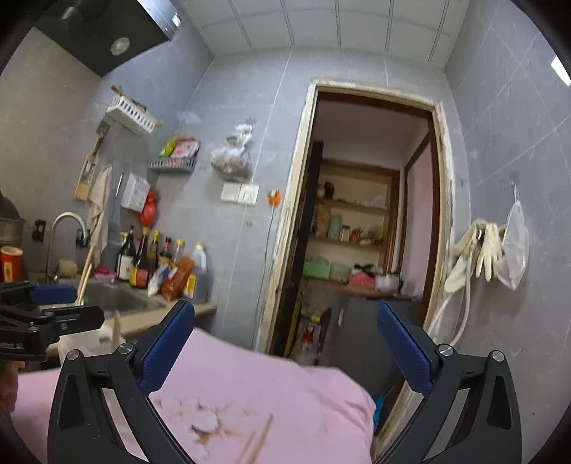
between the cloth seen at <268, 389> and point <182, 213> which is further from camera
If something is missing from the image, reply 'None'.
point <182, 213>

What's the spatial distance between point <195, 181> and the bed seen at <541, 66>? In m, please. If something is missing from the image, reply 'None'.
None

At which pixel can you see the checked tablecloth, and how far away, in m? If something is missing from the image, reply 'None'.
None

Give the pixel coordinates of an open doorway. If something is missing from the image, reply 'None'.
<360, 232>

